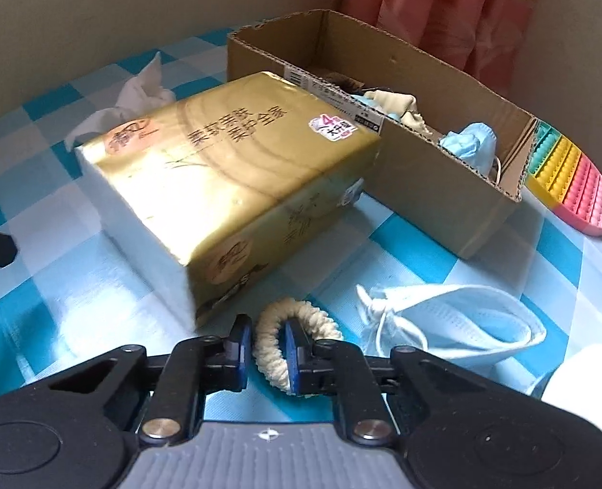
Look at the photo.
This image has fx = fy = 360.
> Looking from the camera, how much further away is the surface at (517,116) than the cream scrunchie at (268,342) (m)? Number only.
0.116
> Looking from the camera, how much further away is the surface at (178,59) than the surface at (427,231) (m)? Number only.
0.103
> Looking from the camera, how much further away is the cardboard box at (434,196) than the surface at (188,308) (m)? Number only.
0.065
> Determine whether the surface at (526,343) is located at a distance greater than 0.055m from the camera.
yes
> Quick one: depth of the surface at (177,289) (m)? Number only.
0.138
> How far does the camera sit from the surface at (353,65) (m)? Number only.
0.319
